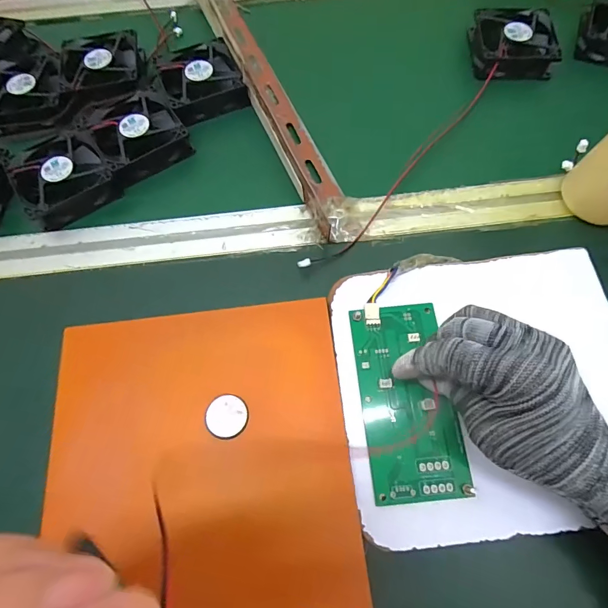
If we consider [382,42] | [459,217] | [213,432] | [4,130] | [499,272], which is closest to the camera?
[213,432]

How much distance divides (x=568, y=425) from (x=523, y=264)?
151mm

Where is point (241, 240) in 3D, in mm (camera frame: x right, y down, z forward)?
(-56, -57, 342)

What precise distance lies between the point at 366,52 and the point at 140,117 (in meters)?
0.312

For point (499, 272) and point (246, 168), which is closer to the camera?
point (499, 272)

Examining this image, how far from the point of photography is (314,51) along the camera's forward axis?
48.4 centimetres

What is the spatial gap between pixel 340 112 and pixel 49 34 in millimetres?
355

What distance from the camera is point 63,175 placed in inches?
13.63

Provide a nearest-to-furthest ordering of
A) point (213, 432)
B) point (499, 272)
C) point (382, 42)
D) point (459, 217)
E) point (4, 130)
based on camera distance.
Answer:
point (213, 432) → point (499, 272) → point (459, 217) → point (4, 130) → point (382, 42)

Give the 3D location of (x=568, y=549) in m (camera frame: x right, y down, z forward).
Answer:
(0.195, 0.181, 0.282)

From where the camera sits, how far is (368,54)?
1.650 ft

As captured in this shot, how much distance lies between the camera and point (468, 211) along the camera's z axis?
34.8 centimetres

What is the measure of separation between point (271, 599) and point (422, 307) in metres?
0.214

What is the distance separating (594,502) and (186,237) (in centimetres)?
33.7

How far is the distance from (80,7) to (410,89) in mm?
434

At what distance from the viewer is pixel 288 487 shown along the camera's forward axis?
0.247 metres

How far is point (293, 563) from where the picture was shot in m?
0.228

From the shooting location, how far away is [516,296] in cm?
30.1

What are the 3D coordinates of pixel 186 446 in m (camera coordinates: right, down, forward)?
(-0.079, 0.096, 0.258)

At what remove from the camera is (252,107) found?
1.319 feet

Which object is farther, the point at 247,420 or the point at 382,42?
the point at 382,42

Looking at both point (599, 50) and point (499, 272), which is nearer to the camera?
point (499, 272)

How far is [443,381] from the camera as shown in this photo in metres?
0.253
